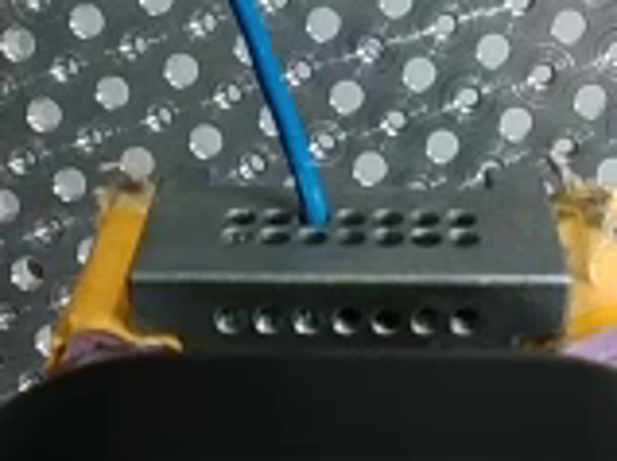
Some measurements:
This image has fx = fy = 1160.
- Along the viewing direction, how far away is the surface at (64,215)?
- 32.6 centimetres.
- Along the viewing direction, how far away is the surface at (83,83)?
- 32.1 centimetres.
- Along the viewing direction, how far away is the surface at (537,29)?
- 31.7 centimetres.
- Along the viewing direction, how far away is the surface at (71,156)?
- 32.3 centimetres.
